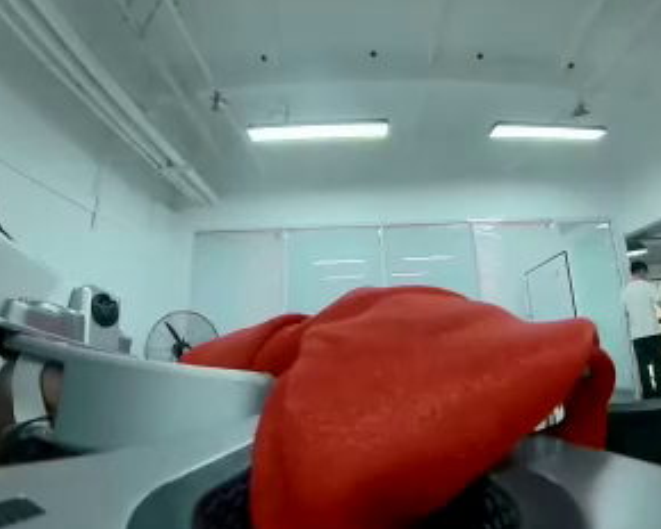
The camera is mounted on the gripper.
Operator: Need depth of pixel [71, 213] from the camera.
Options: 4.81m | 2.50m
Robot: 2.50m
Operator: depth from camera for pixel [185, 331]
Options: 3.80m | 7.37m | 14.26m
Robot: 3.80m
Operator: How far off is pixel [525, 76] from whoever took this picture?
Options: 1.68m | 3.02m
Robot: 3.02m
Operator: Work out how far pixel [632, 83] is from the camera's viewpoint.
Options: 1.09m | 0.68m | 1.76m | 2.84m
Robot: 2.84m
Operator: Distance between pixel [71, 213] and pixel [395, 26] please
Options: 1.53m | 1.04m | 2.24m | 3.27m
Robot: 3.27m
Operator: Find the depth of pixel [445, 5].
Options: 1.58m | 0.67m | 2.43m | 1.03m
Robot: 2.43m
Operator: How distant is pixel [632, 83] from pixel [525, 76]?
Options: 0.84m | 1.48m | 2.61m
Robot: 1.48m
